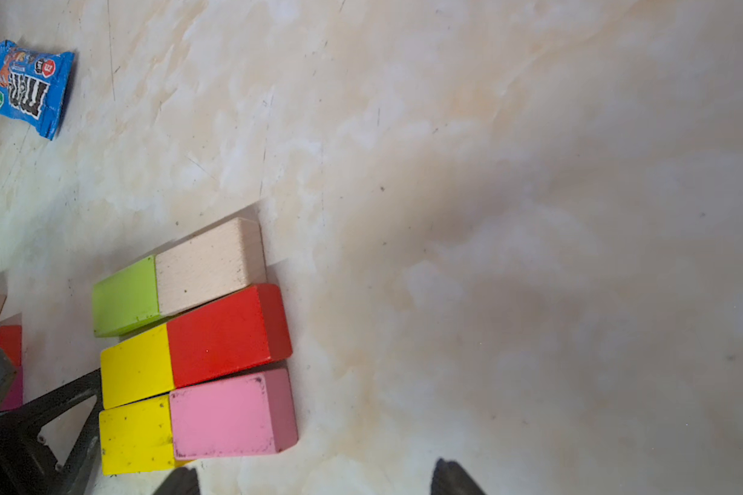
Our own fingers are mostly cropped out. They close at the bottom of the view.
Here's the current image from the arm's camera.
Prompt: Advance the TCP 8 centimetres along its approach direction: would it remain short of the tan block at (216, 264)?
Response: yes

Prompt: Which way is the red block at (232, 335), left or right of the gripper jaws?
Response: left

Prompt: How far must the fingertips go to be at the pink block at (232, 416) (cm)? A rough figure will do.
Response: 8 centimetres

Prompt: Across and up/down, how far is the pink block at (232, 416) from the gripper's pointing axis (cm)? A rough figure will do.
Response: 3 centimetres left, 4 centimetres down

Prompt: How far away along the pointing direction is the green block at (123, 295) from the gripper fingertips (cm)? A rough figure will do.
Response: 13 centimetres

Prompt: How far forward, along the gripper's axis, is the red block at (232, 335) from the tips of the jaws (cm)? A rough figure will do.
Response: 8 centimetres

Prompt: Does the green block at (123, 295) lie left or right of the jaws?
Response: left

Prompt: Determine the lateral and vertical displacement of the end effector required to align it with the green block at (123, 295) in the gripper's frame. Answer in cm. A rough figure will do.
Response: 11 centimetres left, 3 centimetres down

